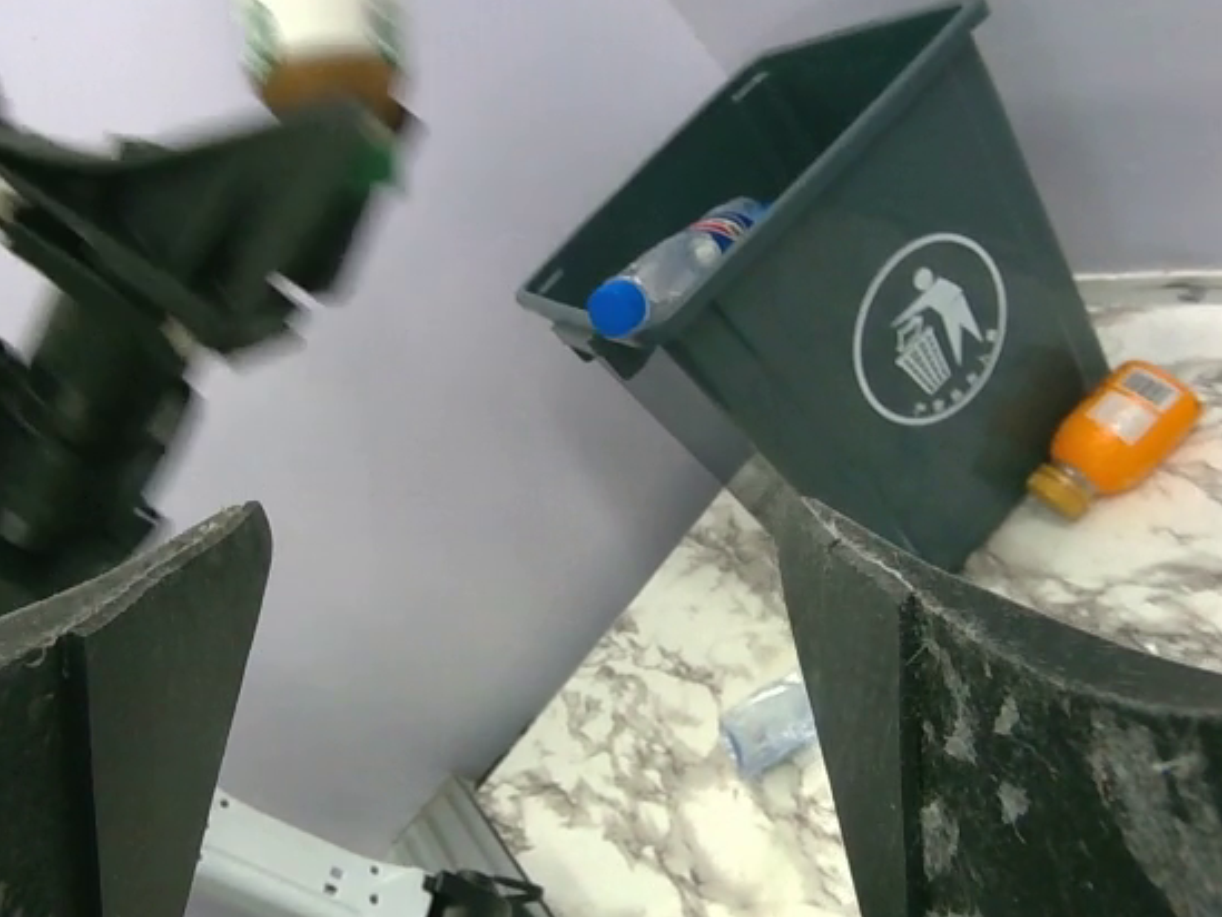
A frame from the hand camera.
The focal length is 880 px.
Prompt: If one arm comes in from the left edge of the photo and another from the right, which arm is nearer to the bottle @ column 1142, row 410, right or left?
Response: right

Prompt: To put the bin @ column 891, row 334 at the image centre by turning the camera, should the camera turn left or right?
Response: right

Prompt: Relative to the bottle @ column 1142, row 410, is steering to the right a move toward or away from it?
Response: toward

Prompt: Turned upside down by a half turn, would the image show the bin @ column 891, row 334 in its left half?
Response: yes

